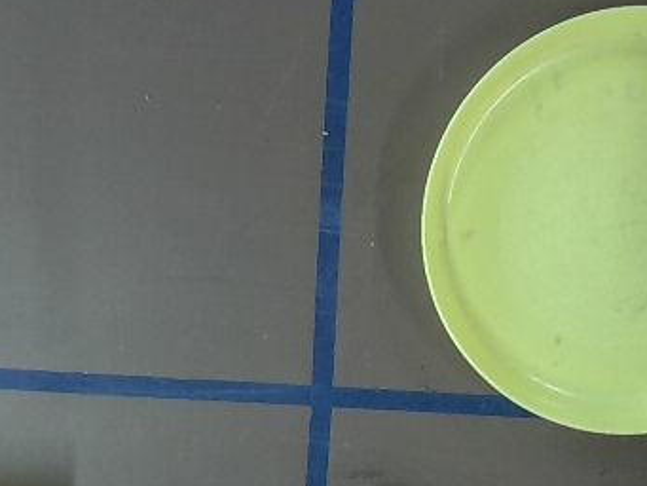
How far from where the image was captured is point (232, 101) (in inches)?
15.56

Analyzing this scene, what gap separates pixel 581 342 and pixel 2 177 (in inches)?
10.70

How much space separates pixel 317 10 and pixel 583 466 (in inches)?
9.53

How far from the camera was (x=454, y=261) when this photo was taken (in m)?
0.393

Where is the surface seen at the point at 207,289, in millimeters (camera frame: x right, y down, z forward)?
(-53, 21, 403)

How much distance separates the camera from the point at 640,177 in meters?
0.391

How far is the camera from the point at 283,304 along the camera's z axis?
402 mm

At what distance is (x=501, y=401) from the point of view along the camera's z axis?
1.325ft

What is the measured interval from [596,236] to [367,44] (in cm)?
13.3

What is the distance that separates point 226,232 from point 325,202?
0.153ft

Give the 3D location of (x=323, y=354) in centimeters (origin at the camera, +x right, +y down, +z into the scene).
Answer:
(0.0, 5.1, 40.4)

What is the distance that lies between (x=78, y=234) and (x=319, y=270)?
0.110m

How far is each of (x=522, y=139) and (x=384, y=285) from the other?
0.294 feet

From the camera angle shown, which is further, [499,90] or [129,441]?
[129,441]

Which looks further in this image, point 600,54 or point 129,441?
point 129,441

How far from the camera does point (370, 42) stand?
39.2 cm

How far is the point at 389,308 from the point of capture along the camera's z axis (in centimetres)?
40.1

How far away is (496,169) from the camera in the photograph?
39.1 cm

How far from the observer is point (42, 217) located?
0.401 m

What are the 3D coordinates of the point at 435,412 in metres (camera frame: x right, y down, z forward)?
(0.052, 0.080, 0.405)
